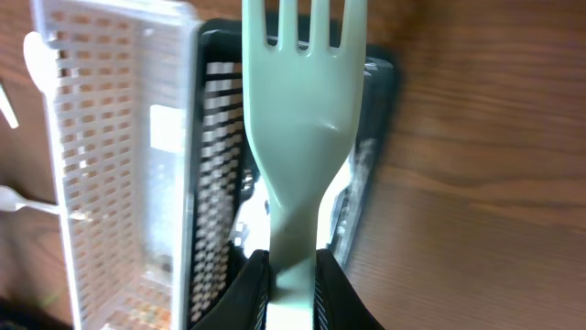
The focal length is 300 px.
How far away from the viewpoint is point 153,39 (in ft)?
0.919

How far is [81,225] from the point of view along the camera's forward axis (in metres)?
0.278

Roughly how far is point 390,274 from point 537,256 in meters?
0.124

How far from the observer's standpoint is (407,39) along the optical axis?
22.9 centimetres

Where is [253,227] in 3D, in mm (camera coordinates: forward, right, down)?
(312, -39, 67)

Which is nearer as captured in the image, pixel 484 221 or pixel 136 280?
pixel 484 221

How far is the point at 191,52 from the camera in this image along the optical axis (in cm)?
17.6

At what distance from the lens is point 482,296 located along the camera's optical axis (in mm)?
278

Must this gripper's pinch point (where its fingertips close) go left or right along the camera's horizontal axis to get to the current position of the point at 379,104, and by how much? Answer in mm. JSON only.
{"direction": "right", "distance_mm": 75}

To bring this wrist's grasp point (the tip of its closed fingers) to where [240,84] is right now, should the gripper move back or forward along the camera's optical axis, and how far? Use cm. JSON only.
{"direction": "forward", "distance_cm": 14.7}

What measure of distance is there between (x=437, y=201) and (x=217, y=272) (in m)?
0.223

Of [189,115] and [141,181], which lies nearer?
[189,115]

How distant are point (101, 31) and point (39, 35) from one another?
0.041 meters

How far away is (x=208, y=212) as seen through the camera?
0.249m

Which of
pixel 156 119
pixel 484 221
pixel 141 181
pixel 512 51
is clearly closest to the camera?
pixel 512 51

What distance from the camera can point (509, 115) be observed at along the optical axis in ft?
0.745

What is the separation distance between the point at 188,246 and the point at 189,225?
0.064 ft

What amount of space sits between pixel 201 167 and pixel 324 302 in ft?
0.552

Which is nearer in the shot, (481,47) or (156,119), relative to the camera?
(481,47)

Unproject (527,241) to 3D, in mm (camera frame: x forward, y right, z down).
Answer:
(252, 204, 67)

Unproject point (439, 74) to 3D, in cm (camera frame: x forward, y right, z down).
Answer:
(23.1, 11.6, -7.0)

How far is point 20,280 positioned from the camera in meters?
0.466

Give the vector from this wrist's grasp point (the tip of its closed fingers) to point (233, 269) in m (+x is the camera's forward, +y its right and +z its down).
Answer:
(0.242, -0.065, 0.085)

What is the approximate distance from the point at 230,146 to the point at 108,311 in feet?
0.828

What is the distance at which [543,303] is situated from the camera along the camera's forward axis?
265 mm

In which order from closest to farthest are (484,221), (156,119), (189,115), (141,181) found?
(189,115) < (484,221) < (156,119) < (141,181)

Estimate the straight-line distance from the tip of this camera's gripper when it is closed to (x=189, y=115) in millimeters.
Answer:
133
